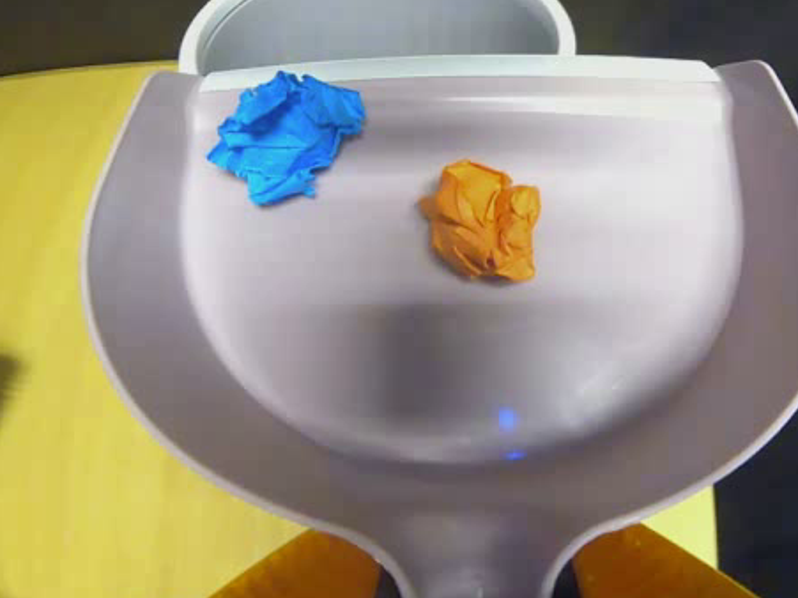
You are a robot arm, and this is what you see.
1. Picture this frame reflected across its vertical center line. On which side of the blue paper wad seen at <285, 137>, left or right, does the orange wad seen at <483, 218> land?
left
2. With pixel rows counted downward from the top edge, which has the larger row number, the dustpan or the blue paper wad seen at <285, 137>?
the dustpan
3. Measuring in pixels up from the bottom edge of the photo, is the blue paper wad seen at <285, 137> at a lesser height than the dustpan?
no
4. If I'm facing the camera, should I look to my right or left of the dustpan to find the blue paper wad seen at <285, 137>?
right
